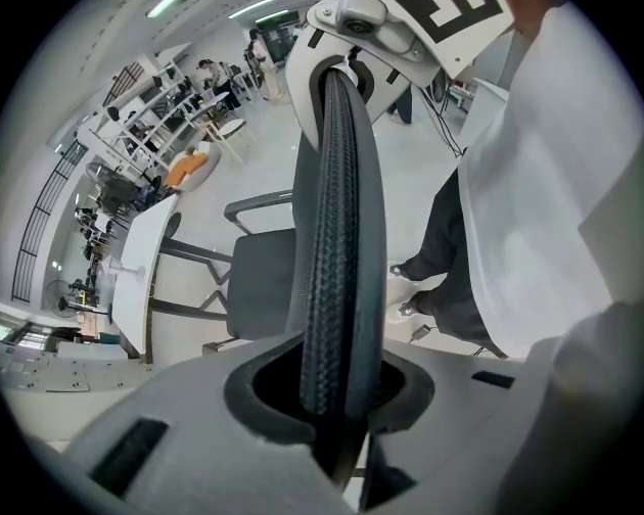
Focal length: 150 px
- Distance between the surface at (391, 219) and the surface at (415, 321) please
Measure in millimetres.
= 756
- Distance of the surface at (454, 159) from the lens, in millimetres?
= 1128
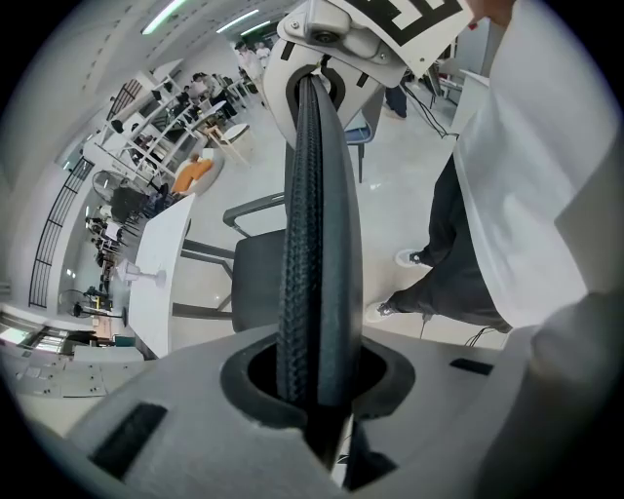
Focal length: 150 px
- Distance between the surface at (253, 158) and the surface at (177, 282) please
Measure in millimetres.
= 1945
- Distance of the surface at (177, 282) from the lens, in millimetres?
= 1489
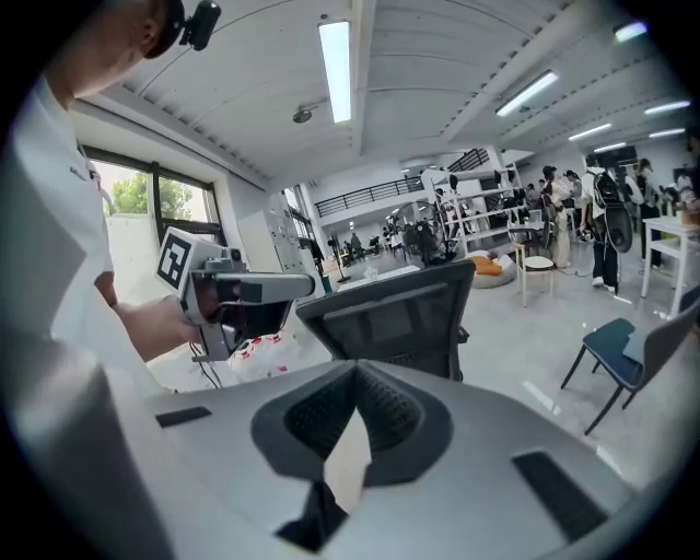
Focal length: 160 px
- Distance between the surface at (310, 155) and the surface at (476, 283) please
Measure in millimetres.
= 3550
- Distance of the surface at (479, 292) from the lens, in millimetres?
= 2018
